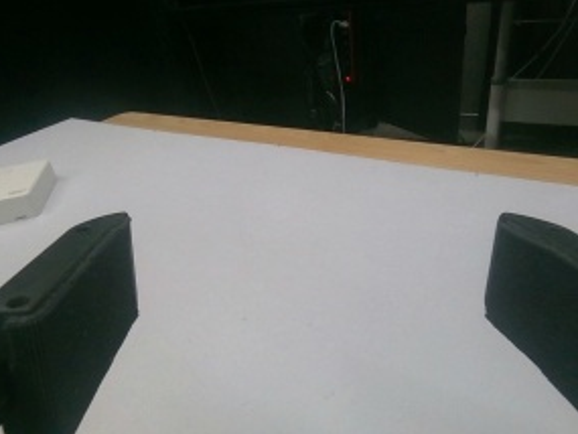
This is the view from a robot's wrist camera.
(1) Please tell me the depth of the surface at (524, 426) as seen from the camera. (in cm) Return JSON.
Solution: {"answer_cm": 18}
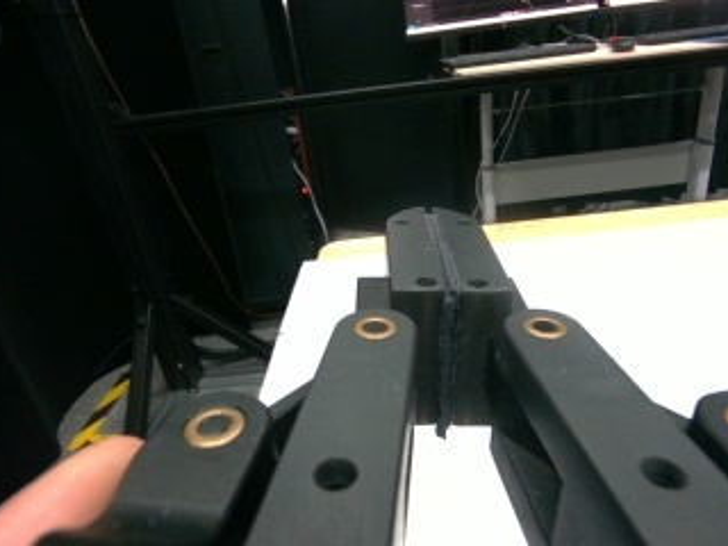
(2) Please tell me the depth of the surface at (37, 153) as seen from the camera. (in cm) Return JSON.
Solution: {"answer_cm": 128}
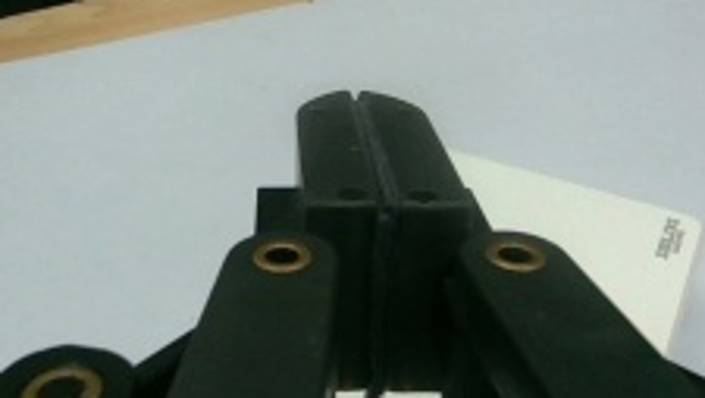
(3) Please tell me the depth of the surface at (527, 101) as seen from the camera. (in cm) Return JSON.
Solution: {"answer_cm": 27}
